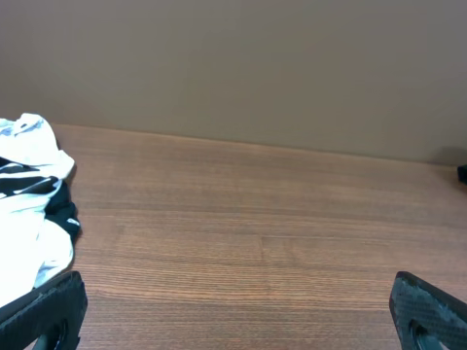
the cloth near <1, 249> side relative to gripper (left/right)	left
end effector to the cloth near <1, 249> axial	16 cm
